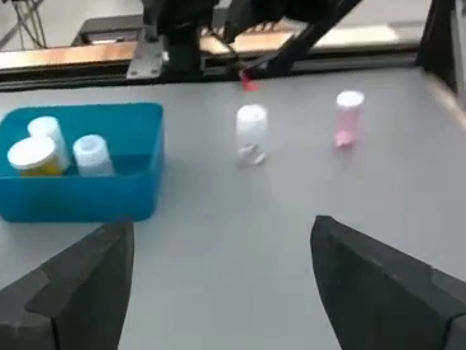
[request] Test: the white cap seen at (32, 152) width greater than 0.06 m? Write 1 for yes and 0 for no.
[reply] 0
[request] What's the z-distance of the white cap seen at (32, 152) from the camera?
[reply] 0.402 m
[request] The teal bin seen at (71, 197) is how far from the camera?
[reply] 0.389 m
